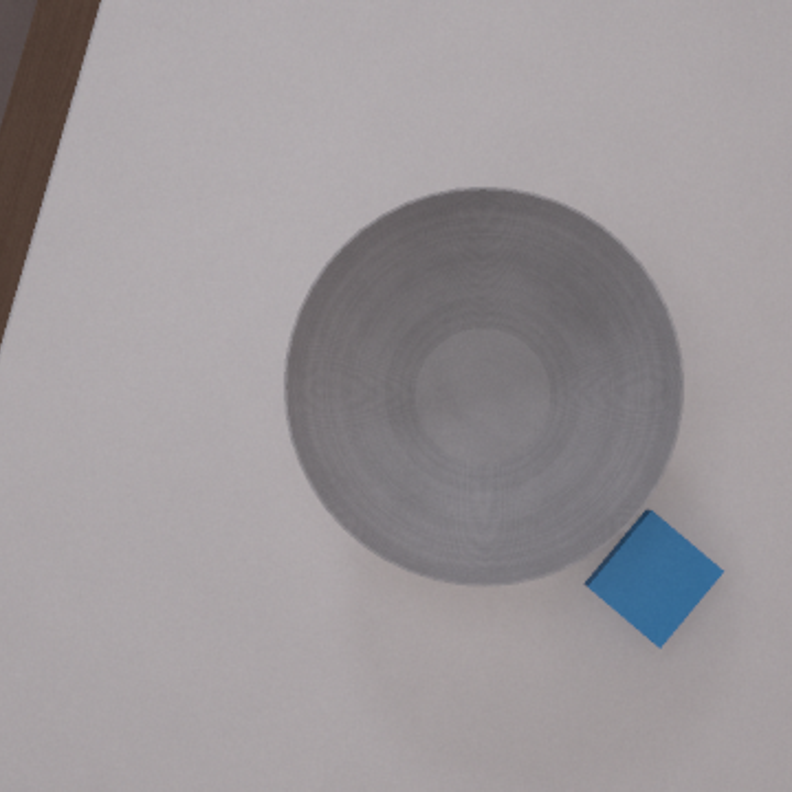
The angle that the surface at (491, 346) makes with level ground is 0 degrees.
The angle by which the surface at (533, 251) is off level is 54 degrees.
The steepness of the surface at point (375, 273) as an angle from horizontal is 55 degrees.
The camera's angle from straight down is 5 degrees.
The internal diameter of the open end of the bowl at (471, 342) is 6 inches.
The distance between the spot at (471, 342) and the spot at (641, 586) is 5 inches.
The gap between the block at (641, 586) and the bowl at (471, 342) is 1 inch.
